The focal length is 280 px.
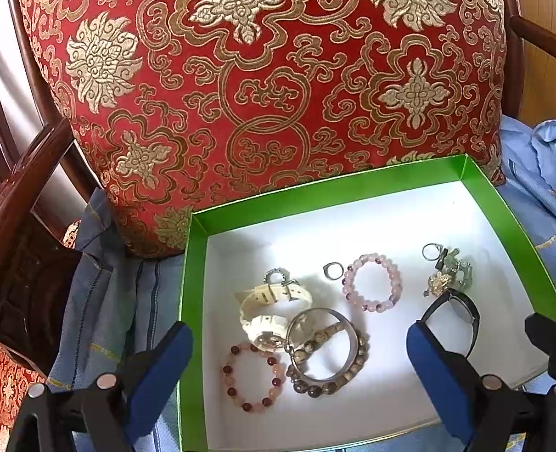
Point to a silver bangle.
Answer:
(321, 344)

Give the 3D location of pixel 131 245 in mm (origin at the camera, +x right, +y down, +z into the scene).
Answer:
(-177, 20, 307)

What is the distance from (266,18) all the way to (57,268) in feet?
0.93

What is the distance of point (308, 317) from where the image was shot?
0.21 metres

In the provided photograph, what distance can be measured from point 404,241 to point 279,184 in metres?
0.14

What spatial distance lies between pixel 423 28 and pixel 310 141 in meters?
0.13

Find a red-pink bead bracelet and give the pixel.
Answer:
(252, 381)

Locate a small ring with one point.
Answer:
[333,269]

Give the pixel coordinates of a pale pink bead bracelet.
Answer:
(372, 282)

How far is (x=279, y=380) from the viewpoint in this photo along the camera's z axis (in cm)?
20.7

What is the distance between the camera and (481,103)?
0.18 m

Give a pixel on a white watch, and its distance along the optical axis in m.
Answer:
(271, 307), 0.254 m

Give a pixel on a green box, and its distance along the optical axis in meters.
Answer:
(188,303), 0.207 meters

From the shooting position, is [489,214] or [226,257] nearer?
[489,214]

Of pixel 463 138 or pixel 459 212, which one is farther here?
pixel 459 212

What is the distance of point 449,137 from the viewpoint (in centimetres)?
20.9

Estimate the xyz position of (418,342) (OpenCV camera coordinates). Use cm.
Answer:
(5.2, 4.3, 8.8)

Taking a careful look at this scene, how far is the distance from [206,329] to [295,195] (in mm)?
140

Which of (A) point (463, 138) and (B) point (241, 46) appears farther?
(A) point (463, 138)

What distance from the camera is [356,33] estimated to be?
0.15 m

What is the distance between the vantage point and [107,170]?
0.23m

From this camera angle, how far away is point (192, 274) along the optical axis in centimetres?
22.8

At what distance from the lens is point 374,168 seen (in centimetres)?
23.8
